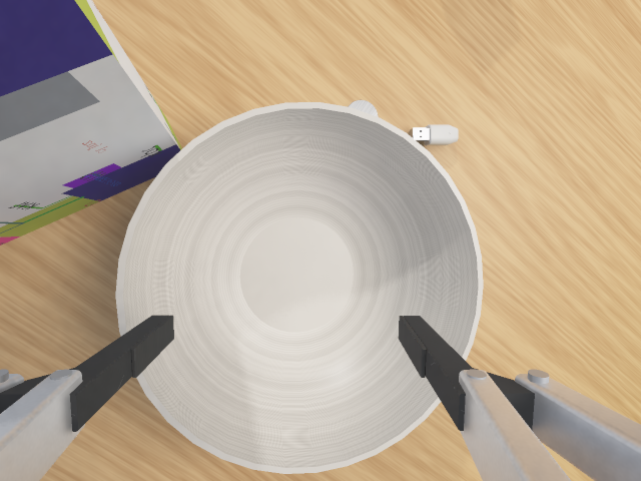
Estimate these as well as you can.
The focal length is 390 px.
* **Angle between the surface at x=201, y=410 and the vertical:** 21 deg
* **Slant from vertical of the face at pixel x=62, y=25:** 0 deg
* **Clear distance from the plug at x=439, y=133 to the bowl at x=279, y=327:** 1.7 inches
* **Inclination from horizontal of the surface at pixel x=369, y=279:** 13 deg
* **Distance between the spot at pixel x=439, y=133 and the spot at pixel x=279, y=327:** 6.6 inches
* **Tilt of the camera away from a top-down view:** 12 deg
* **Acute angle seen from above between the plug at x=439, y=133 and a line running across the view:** 3 deg
